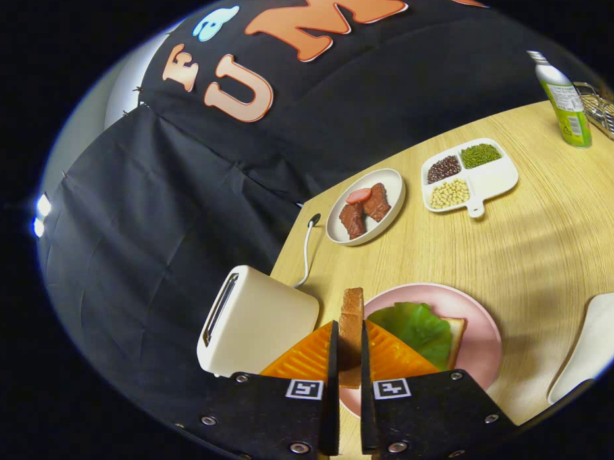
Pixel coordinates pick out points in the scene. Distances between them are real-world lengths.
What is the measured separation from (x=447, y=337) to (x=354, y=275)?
22.2cm

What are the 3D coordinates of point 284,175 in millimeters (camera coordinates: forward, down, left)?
(1019, -302, 118)

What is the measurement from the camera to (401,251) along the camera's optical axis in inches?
11.99

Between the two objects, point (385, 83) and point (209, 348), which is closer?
point (209, 348)

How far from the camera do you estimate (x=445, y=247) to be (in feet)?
0.782

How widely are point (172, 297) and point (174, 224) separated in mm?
369

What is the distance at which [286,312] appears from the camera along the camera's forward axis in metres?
0.313

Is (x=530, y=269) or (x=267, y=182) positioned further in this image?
(x=267, y=182)

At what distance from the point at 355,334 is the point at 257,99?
32.28 inches

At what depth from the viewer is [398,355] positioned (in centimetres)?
8.5

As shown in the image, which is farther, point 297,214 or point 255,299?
point 297,214

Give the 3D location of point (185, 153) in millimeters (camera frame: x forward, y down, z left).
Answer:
(947, -457, 665)

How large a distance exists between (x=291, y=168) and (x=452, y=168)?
78.4 cm

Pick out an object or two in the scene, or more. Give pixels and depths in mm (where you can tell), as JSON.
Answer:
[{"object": "wire rack", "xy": [604, 113]}, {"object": "white tray", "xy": [604, 336]}, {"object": "toaster", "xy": [255, 320], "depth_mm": 280}, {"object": "pink plate", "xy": [483, 333], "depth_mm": 123}, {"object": "leafy greens", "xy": [417, 326], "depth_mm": 176}, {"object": "green bottle", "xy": [564, 102]}]

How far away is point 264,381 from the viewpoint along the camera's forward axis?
0.208ft

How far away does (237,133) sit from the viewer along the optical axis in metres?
0.854

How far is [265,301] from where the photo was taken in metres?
0.298

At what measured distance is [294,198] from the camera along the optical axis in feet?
3.605
